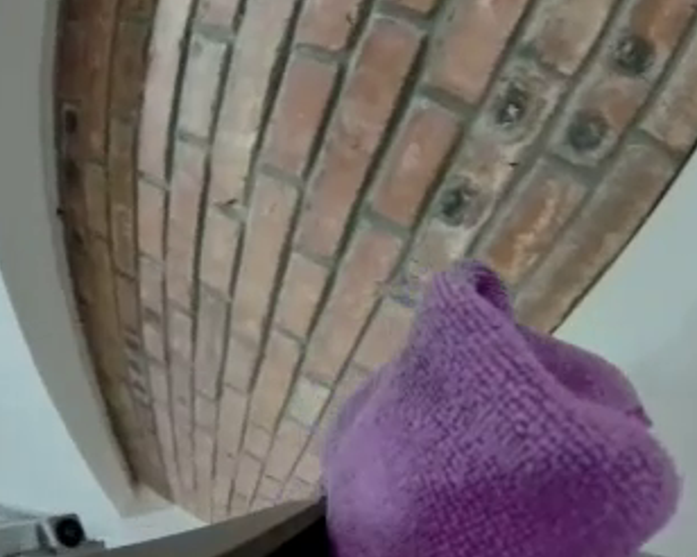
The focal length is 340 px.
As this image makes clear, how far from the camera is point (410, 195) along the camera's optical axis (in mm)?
316

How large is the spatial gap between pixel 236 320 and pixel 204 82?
0.296m

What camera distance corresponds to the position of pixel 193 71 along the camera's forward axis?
0.327 meters

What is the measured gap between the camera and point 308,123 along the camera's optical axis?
31.7 centimetres

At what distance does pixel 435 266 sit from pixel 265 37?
0.275 m

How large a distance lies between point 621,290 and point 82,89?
26.01 inches

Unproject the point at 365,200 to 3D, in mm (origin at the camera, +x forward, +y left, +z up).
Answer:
(332, -16, 76)

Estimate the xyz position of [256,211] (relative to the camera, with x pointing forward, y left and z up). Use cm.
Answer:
(37.7, 10.2, 7.5)

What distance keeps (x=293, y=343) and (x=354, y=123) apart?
28.0cm

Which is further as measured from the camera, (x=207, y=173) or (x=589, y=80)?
(x=207, y=173)

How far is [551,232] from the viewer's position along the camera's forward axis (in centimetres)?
28.4

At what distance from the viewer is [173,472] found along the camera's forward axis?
85.5 centimetres

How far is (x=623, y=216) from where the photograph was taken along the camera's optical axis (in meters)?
0.254

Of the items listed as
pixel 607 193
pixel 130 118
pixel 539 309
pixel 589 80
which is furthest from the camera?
pixel 130 118

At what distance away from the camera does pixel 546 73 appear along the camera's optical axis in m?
0.235

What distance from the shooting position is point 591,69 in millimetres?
219

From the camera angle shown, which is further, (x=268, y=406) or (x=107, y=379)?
(x=107, y=379)

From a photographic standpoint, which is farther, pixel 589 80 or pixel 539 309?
pixel 539 309

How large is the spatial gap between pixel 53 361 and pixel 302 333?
0.507m

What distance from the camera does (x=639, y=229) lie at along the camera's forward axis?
0.253 meters

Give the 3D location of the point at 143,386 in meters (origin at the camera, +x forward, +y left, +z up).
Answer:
(0.650, 0.444, -0.219)

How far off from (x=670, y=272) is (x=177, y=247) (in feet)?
1.744

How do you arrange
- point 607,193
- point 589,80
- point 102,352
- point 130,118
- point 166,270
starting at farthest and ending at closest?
point 102,352, point 166,270, point 130,118, point 607,193, point 589,80
